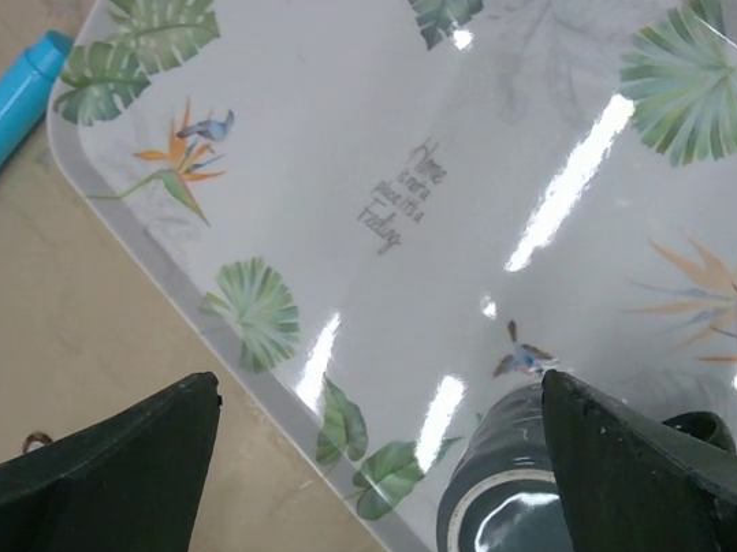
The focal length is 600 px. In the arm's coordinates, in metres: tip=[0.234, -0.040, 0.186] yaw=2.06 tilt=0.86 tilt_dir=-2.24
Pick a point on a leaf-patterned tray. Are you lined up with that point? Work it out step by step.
Leaf-patterned tray: at (453, 183)
Going straight down, the gripper lands at: (518, 353)
Offset right in the image ~ -0.031 m
Offset up in the image ~ 0.086 m
Image right, in the arm's axes = (cos(yaw), sin(yaw)) = (cos(2.06), sin(2.06)) = (-0.470, 0.883)
Image up, in the arm's axes = (-sin(yaw), cos(yaw)) = (-0.883, -0.470)
Move = offset right * image right + offset up * image up = -0.031 * (-0.470, 0.883) + 0.086 * (-0.883, -0.470) = (-0.061, -0.068) m
New position = tip + move = (0.234, -0.040) + (-0.061, -0.068) = (0.173, -0.108) m
Distance to move = sqrt((-0.061)**2 + (-0.068)**2) = 0.091 m
Lined up (within 0.02 m)? 0.091 >= 0.02, so no
